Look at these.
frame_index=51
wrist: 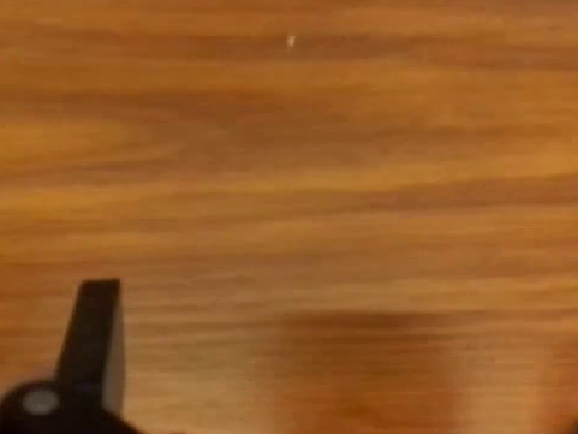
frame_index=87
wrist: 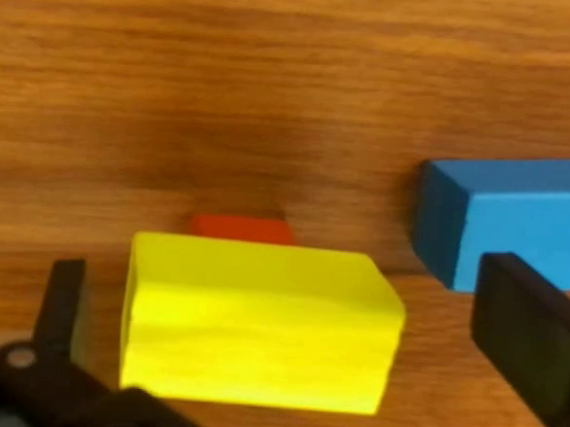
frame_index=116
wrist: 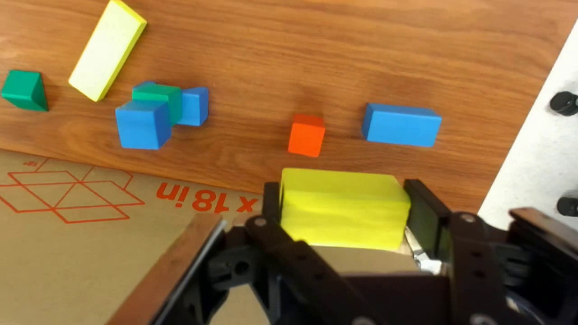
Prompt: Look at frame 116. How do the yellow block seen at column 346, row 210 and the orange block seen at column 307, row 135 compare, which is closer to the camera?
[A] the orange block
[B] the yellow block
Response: [B]

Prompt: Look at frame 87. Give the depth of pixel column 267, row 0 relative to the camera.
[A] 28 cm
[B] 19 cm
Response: [B]

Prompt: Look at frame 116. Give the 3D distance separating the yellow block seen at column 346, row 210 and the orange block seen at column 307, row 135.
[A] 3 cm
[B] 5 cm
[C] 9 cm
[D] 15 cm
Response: [D]

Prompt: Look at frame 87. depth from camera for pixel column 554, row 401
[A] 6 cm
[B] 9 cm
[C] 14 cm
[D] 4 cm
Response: [C]

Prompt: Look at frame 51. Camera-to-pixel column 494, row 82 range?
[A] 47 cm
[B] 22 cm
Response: [B]

